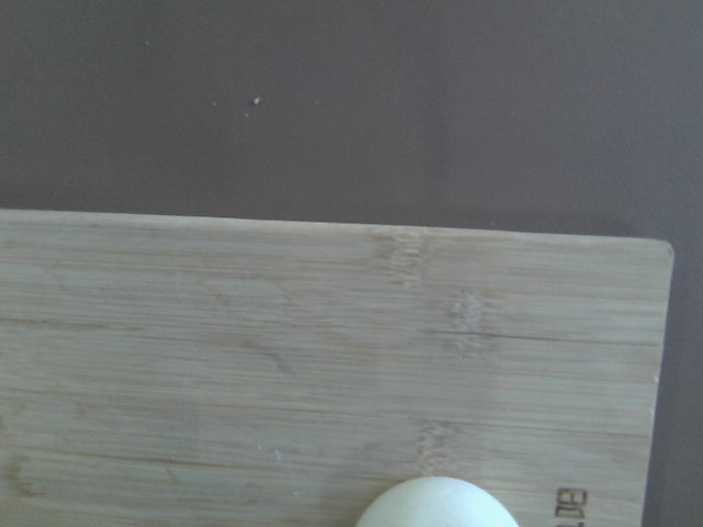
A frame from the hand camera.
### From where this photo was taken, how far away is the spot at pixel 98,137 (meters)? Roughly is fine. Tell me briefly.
Relative to the camera, the spot at pixel 98,137 sits at a depth of 0.19 m.

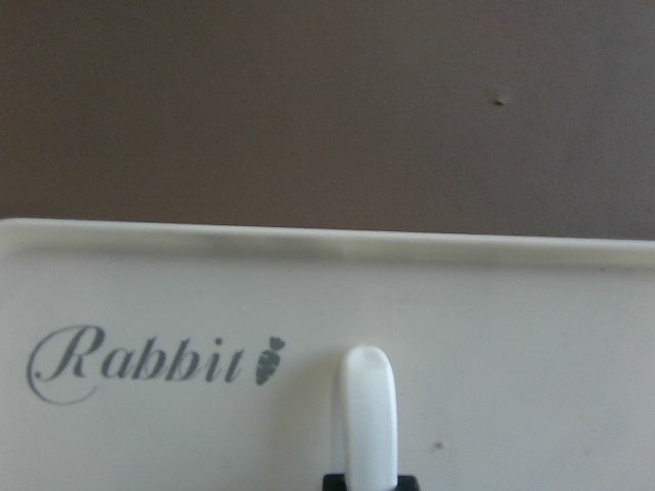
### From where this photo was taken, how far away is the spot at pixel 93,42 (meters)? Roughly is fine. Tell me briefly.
Relative to the camera, the spot at pixel 93,42 sits at a depth of 0.16 m.

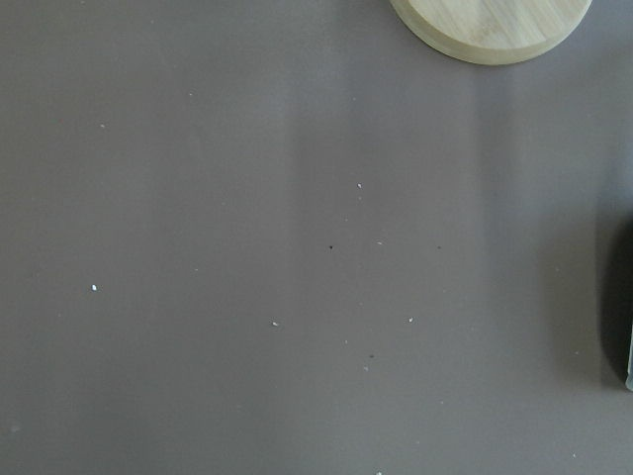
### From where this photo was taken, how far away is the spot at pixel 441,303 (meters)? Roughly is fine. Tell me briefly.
Relative to the camera, the spot at pixel 441,303 sits at a depth of 0.29 m.

